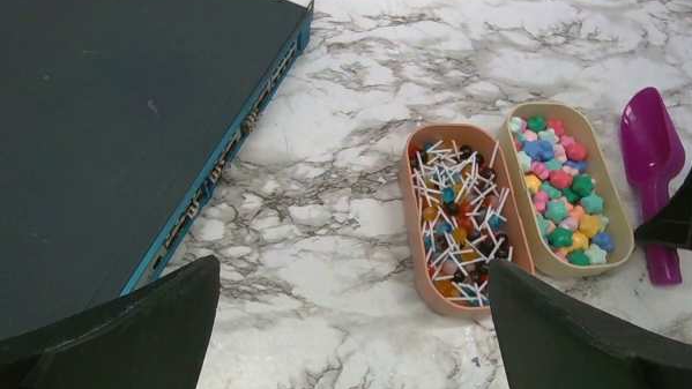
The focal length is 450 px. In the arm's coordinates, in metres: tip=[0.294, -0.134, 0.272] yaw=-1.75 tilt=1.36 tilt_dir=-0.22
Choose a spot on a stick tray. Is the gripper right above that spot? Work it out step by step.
Stick tray: pixel (407, 189)
Going straight down, the gripper lands at: (309, 376)
Gap right in the image ~ 0.081 m
Gap up in the image ~ 0.169 m
Image right, in the arm's axes = (cos(yaw), sin(yaw)) = (cos(-1.75), sin(-1.75)) = (-0.178, -0.984)
Image up, in the arm's axes = (-sin(yaw), cos(yaw)) = (0.984, -0.178)
Move = gap right * image right + gap up * image up = 0.081 * (-0.178, -0.984) + 0.169 * (0.984, -0.178) = (0.152, -0.110) m
Target = tip + move = (0.294, -0.134) + (0.152, -0.110) = (0.446, -0.244) m
Length of the move = sqrt(0.152**2 + (-0.110)**2) = 0.188 m
Lined up (within 0.02 m)? 0.188 >= 0.02, so no
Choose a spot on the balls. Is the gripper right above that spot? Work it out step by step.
Balls: pixel (560, 189)
Going straight down, the gripper lands at: (309, 376)
Gap right in the image ~ 0.250 m
Gap up in the image ~ 0.190 m
Image right, in the arm's axes = (cos(yaw), sin(yaw)) = (cos(-1.75), sin(-1.75)) = (-0.178, -0.984)
Image up, in the arm's axes = (-sin(yaw), cos(yaw)) = (0.984, -0.178)
Move = gap right * image right + gap up * image up = 0.250 * (-0.178, -0.984) + 0.190 * (0.984, -0.178) = (0.142, -0.280) m
Target = tip + move = (0.294, -0.134) + (0.142, -0.280) = (0.436, -0.414) m
Length of the move = sqrt(0.142**2 + (-0.280)**2) = 0.314 m
Lined up (within 0.02 m)? 0.314 >= 0.02, so no
